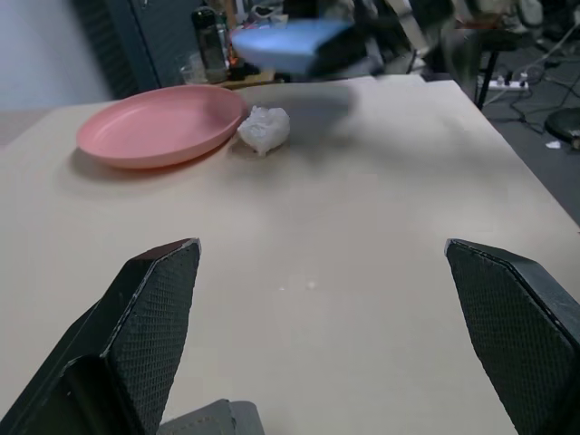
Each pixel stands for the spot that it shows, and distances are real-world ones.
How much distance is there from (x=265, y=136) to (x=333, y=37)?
0.11 m

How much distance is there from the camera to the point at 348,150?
36.7 centimetres

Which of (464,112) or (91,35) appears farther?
(91,35)

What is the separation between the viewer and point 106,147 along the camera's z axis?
1.358 feet

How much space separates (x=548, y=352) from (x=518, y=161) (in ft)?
1.03

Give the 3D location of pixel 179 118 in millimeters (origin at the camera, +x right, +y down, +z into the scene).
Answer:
(-145, -134, 471)

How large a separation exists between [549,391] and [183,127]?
17.72 inches

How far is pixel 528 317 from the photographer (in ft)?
0.22

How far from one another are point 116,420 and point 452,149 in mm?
357

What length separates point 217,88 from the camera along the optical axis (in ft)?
1.56

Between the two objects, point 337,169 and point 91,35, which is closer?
point 337,169

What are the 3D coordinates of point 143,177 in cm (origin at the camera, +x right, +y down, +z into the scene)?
(-15.4, -4.5, 37.7)

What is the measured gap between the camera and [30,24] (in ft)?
2.66

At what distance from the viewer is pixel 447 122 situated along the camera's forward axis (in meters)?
0.39

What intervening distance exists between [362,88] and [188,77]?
74.2 cm

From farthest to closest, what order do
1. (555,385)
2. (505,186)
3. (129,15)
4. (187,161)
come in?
(129,15) → (187,161) → (505,186) → (555,385)

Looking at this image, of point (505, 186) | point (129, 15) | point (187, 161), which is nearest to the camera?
point (505, 186)

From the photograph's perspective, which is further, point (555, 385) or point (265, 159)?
point (265, 159)

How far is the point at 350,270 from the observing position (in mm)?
243

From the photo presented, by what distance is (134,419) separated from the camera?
0.06 meters

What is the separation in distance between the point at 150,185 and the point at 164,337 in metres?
0.31

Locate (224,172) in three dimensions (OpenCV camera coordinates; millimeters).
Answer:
(-66, -48, 364)

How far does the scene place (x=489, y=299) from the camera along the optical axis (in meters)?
0.08
